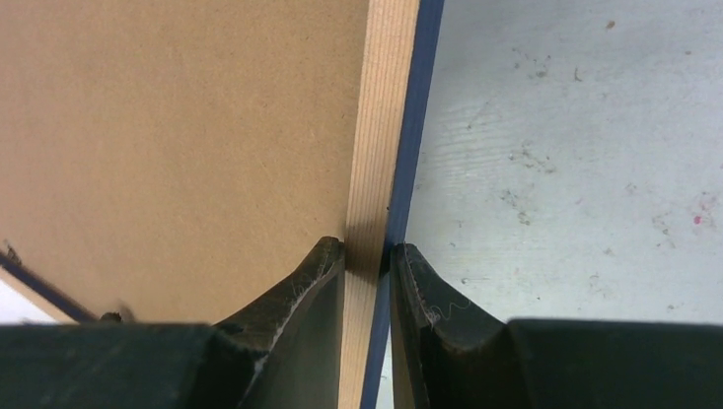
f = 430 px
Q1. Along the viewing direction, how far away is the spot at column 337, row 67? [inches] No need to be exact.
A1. 6 inches.

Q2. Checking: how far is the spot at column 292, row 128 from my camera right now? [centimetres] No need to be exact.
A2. 16 centimetres.

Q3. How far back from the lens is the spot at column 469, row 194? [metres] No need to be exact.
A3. 0.28 metres.

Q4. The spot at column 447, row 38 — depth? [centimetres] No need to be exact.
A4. 24 centimetres.

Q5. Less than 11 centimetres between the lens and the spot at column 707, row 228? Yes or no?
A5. No.

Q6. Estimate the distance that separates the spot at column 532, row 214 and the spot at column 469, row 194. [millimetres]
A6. 42 millimetres.

